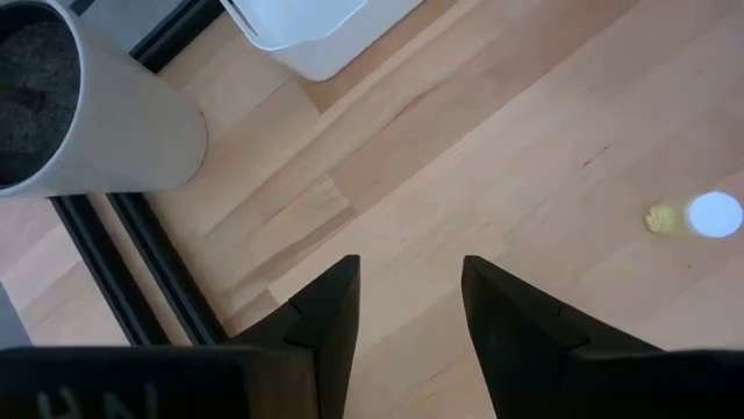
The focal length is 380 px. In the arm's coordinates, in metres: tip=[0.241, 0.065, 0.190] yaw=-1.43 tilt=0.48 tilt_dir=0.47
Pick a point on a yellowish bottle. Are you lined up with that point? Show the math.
Yellowish bottle: at (709, 217)
Going straight down, the gripper lands at: (429, 263)
Offset right in the picture ≈ 0.164 m
Offset up in the picture ≈ 0.028 m
Picture right, in the arm's axes = (cos(yaw), sin(yaw)) = (cos(-1.43), sin(-1.43)) = (0.140, -0.990)
Picture up, in the arm's axes = (-sin(yaw), cos(yaw)) = (0.990, 0.140)
Move = offset right × picture right + offset up × picture up = 0.164 × (0.140, -0.990) + 0.028 × (0.990, 0.140) = (0.051, -0.158) m
Goal = tip + move = (0.241, 0.065) + (0.051, -0.158) = (0.292, -0.093) m
Length of the move = √(0.051² + (-0.158)²) = 0.166 m
Lined up (within 0.02 m)? 0.166 ≥ 0.02, so no
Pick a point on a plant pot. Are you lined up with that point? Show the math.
Plant pot: at (130, 147)
Going straight down, the gripper lands at: (429, 263)
Offset right in the picture ≈ -0.210 m
Offset up in the picture ≈ 0.083 m
Picture right, in the arm's axes = (cos(yaw), sin(yaw)) = (cos(-1.43), sin(-1.43)) = (0.140, -0.990)
Picture up, in the arm's axes = (-sin(yaw), cos(yaw)) = (0.990, 0.140)
Move = offset right × picture right + offset up × picture up = -0.210 × (0.140, -0.990) + 0.083 × (0.990, 0.140) = (0.053, 0.220) m
Goal = tip + move = (0.241, 0.065) + (0.053, 0.220) = (0.294, 0.285) m
Length of the move = √(0.053² + 0.220²) = 0.226 m
Lined up (within 0.02 m)? 0.226 ≥ 0.02, so no
